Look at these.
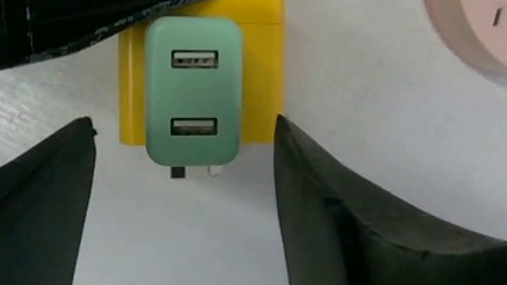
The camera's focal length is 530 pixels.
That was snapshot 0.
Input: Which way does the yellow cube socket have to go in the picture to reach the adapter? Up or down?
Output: Down.
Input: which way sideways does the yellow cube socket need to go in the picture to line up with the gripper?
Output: Left.
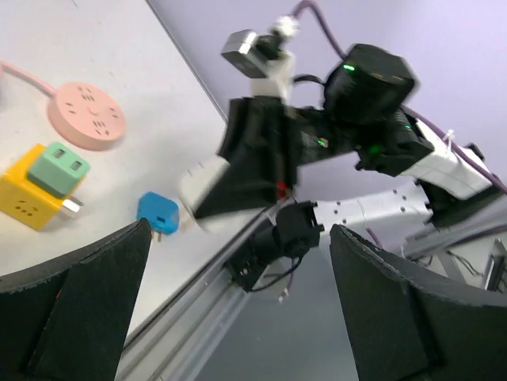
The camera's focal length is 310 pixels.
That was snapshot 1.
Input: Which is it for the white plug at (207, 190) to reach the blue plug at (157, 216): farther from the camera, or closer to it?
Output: Farther.
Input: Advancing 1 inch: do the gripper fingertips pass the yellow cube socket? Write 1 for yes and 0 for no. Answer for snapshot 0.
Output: 0
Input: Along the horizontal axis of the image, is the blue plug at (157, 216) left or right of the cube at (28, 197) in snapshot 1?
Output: Right.
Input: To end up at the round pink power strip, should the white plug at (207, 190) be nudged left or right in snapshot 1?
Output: Left.
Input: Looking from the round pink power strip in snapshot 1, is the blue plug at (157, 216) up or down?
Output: Down.
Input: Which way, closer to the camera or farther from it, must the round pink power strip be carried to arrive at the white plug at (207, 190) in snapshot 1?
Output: Closer.
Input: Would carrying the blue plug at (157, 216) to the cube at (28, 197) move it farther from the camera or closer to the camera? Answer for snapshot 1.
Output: Closer.
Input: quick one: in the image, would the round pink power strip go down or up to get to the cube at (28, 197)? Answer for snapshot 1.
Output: Down.
